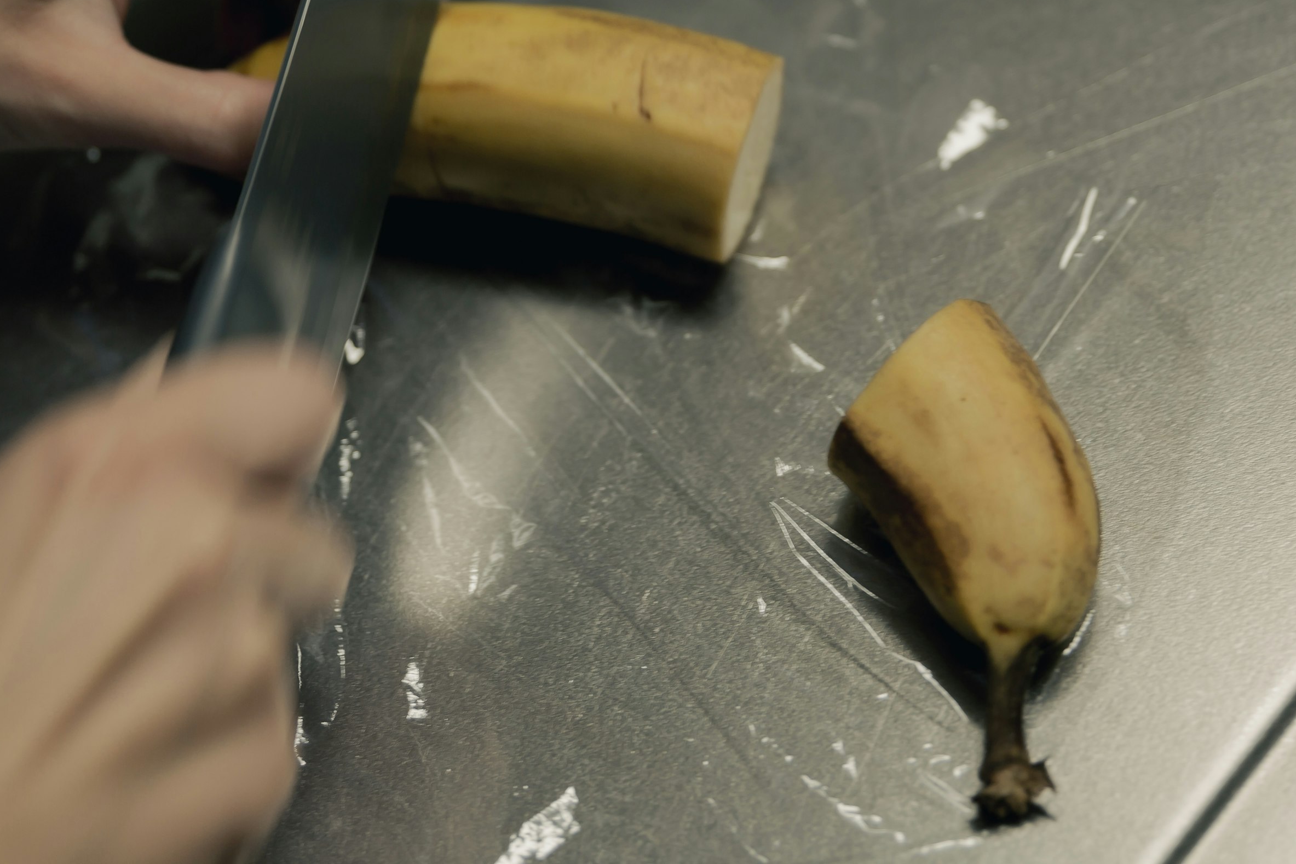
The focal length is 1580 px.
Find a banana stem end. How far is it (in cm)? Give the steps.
Location: (1011, 743)
Endpoints: (1007, 821), (1021, 648)
Apparent size = sqrt((1021 - 1007)^2 + (821 - 648)^2) = 174 px
Actual size: about 2.7 cm
Depth = focal length * actual size / apparent size = 1580 * 2.7 / 174 = 24.5 cm
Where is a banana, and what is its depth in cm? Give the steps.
Location: (588, 120)
Endpoints: (235, 65), (769, 153)
Apparent size = sqrt((769 - 235)^2 + (153 - 65)^2) = 541 px
Actual size: about 9.7 cm
Depth = focal length * actual size / apparent size = 1580 * 9.7 / 541 = 28.3 cm
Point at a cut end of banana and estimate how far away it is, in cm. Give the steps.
Location: (750, 164)
Endpoints: (723, 260), (779, 61)
Apparent size = sqrt((779 - 723)^2 + (260 - 61)^2) = 207 px
Actual size: about 3.9 cm
Depth = focal length * actual size / apparent size = 1580 * 3.9 / 207 = 29.8 cm
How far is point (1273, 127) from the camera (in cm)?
31.3
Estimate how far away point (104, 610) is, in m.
0.196
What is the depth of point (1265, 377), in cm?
28.8
